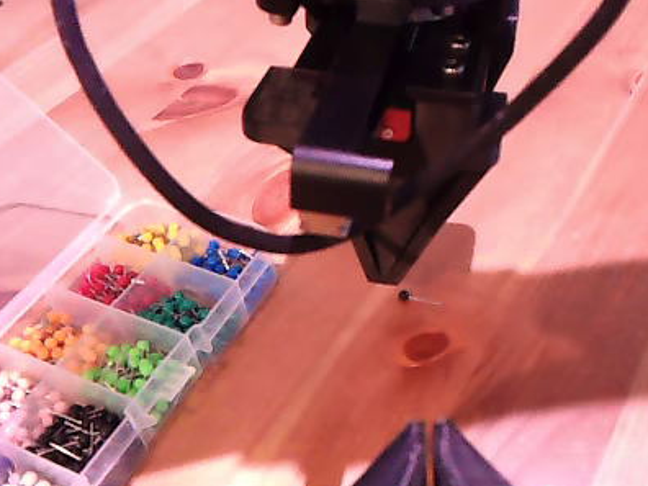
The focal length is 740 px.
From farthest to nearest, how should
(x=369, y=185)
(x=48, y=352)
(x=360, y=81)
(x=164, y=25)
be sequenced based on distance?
1. (x=164, y=25)
2. (x=48, y=352)
3. (x=360, y=81)
4. (x=369, y=185)

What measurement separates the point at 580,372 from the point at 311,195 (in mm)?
138

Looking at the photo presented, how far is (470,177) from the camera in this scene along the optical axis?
182 millimetres

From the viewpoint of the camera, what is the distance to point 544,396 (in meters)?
0.222

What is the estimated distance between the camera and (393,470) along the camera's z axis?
0.107m

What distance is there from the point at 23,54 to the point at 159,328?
218mm

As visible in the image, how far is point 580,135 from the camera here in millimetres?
308

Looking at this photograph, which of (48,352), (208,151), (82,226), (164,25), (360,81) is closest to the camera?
(360,81)

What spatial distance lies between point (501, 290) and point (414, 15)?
0.120 meters

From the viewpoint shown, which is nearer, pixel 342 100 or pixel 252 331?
pixel 342 100

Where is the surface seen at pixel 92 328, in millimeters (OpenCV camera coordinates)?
(-75, 28, 250)

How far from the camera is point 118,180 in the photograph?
31.8 centimetres

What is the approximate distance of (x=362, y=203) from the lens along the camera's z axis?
12.6cm

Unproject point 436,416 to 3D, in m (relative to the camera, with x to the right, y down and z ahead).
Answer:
(0.034, 0.053, 0.222)

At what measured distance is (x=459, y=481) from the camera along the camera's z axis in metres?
0.102

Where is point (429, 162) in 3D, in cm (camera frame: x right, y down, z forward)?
(2.3, -1.8, 16.4)

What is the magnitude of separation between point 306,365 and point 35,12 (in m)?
0.285

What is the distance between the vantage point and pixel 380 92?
0.143m

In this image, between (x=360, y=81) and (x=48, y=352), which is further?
(x=48, y=352)

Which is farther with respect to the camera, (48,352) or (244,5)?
(244,5)

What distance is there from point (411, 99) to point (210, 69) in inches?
9.08

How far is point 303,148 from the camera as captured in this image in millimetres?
127

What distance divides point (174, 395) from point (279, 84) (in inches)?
4.04
